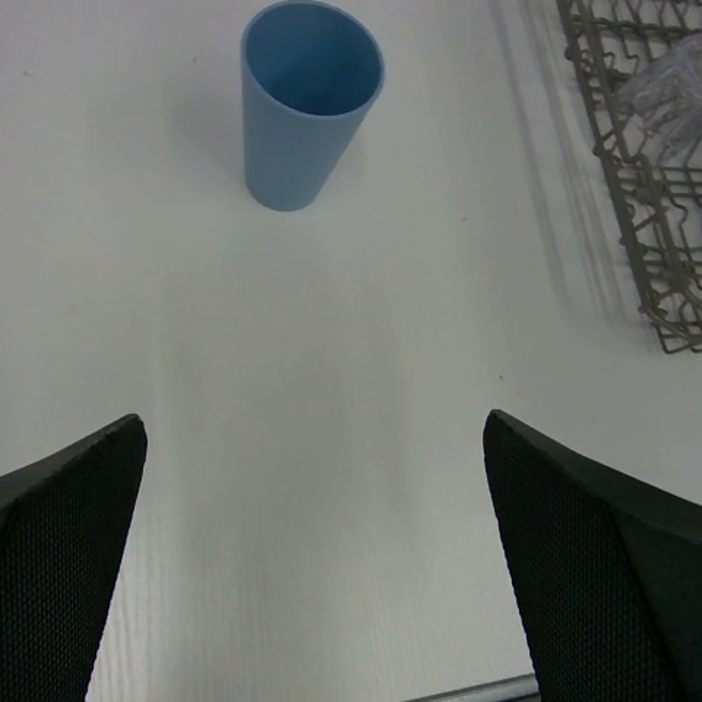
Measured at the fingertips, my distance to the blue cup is 31.6 centimetres.
